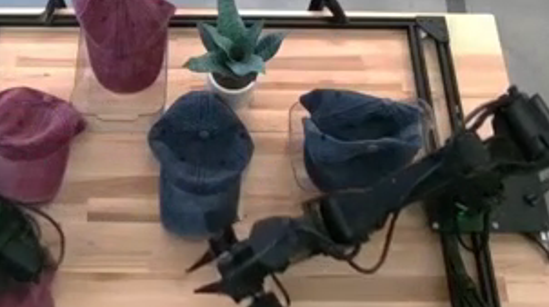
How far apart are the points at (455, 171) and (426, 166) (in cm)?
3.4
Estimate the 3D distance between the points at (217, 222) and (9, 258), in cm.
28.9
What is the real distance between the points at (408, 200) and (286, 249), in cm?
16.1
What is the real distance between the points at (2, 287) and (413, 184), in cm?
60.1
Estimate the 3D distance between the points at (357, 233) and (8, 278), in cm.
51.6
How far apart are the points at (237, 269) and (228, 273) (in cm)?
1.6
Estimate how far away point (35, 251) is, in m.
0.800
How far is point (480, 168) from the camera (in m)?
0.659
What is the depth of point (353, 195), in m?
0.756
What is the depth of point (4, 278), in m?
0.872
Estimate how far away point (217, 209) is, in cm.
82.9
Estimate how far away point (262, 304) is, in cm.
81.0
